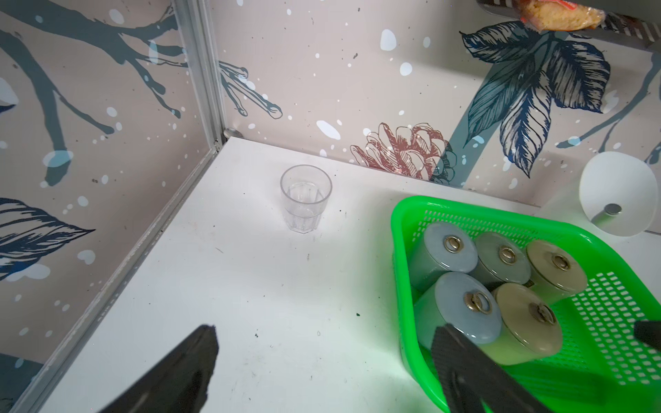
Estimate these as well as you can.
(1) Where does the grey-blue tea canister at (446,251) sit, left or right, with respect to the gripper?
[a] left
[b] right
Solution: b
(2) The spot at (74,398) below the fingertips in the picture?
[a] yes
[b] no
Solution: a
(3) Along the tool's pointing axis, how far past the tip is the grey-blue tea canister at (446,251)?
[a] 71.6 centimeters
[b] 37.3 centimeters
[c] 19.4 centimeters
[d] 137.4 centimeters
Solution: c
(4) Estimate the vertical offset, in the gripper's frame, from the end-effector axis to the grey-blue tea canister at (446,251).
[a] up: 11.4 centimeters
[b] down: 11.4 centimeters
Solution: b
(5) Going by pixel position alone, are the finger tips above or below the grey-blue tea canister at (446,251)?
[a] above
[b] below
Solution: b
